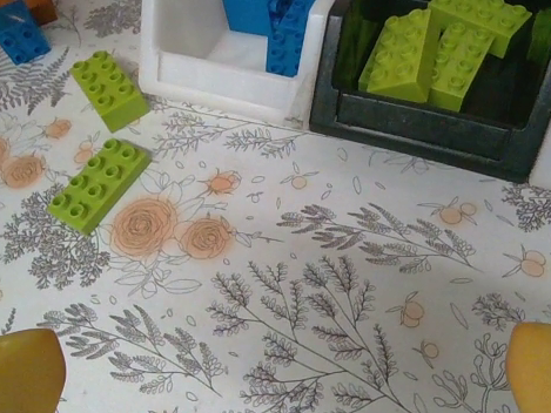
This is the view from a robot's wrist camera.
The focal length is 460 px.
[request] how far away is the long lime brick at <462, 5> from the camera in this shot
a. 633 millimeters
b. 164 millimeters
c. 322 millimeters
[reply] c
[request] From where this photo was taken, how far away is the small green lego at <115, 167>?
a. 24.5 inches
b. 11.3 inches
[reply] b
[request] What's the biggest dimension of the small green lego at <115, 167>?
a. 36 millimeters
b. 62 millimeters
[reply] b
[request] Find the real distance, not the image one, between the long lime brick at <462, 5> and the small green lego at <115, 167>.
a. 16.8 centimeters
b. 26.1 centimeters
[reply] b
